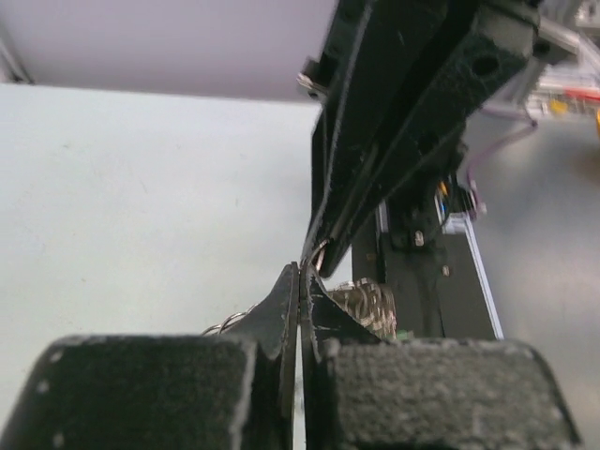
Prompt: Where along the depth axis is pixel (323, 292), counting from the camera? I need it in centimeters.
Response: 11.2

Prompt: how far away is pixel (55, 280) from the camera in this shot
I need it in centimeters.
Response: 43.7

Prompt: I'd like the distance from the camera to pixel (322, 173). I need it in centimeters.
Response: 18.8

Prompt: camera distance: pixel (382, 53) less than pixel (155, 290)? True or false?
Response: true

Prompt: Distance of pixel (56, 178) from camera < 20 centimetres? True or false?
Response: false

